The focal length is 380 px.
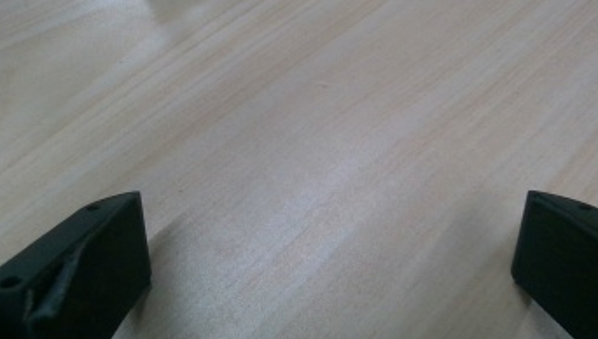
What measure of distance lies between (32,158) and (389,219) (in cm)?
13.2

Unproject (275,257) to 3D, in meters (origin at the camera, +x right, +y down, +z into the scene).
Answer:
(-0.008, 0.028, 0.119)

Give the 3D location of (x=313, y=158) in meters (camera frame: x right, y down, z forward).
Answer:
(0.005, -0.004, 0.143)

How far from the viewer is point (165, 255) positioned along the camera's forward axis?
109mm

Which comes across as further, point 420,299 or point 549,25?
point 549,25

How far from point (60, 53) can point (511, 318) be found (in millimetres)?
205

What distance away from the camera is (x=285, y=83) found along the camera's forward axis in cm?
16.2

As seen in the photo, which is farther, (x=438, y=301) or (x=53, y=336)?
(x=438, y=301)

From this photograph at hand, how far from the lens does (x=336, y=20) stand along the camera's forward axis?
0.180 meters

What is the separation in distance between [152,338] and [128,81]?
114 millimetres

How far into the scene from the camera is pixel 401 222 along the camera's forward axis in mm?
131

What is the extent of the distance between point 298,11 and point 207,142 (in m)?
0.086

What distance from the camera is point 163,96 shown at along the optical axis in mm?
158

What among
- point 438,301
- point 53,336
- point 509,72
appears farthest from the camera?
point 509,72

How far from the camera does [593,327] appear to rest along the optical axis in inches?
2.91

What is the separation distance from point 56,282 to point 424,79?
0.148 metres

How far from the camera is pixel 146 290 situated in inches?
3.85

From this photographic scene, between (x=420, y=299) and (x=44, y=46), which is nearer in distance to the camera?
(x=420, y=299)

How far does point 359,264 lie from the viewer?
0.407 feet

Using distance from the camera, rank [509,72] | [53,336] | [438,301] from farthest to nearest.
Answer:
[509,72] → [438,301] → [53,336]

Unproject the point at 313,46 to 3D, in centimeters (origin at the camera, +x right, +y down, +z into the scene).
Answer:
(0.7, -5.5, 17.1)

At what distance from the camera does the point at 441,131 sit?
14.8 centimetres

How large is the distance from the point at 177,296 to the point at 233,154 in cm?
5.5
